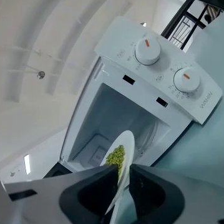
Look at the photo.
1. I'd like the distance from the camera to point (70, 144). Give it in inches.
About 10.2 inches.
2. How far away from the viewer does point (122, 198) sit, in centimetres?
Looks like 25.7 centimetres.
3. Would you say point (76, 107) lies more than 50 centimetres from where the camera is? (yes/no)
No
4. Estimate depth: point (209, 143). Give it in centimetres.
Its depth is about 11.0 centimetres.
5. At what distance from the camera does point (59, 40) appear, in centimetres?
That's 237.8 centimetres.
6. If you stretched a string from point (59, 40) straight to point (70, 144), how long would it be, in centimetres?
I'd say 346.5 centimetres.
